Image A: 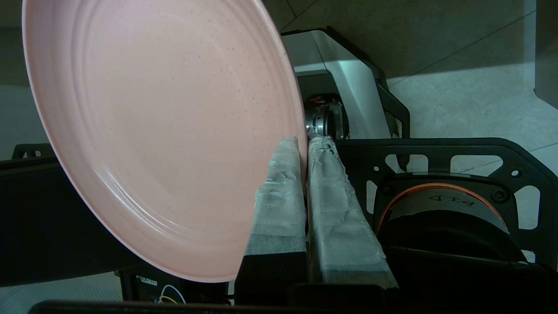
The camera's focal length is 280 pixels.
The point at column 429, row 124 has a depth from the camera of thirty-five inches.
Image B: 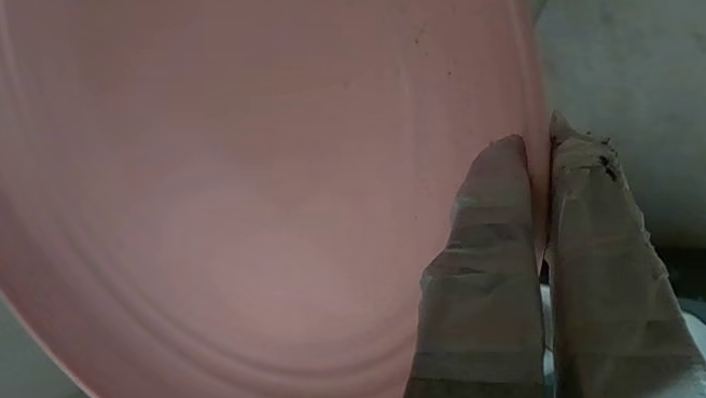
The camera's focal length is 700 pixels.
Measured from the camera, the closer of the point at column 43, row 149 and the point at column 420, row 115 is the point at column 420, row 115.
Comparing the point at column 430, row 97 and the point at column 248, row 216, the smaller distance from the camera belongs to the point at column 430, row 97.
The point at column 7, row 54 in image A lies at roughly thirty-one inches from the camera.
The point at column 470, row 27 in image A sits twenty-nine inches from the camera.
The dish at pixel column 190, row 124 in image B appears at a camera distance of eight inches.
